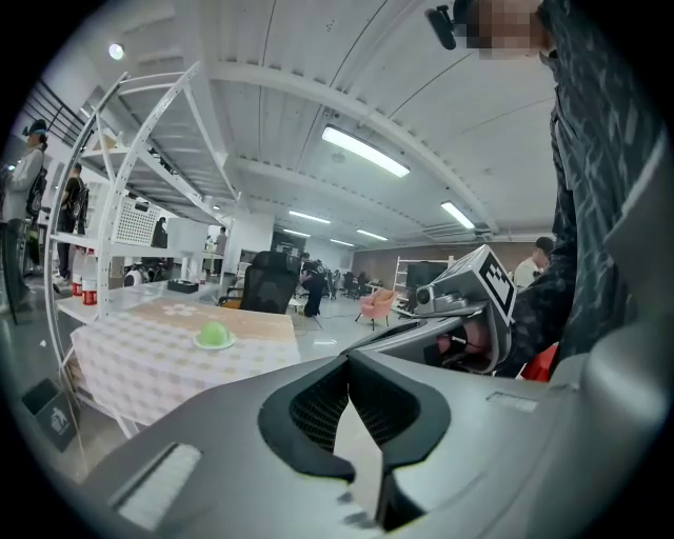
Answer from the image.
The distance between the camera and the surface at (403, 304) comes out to 4.81 m.
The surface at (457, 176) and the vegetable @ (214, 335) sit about 3.26 m from each other.
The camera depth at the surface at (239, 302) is 1.58 m.
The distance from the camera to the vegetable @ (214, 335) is 0.42 m.
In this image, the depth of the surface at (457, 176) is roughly 1.95 m.
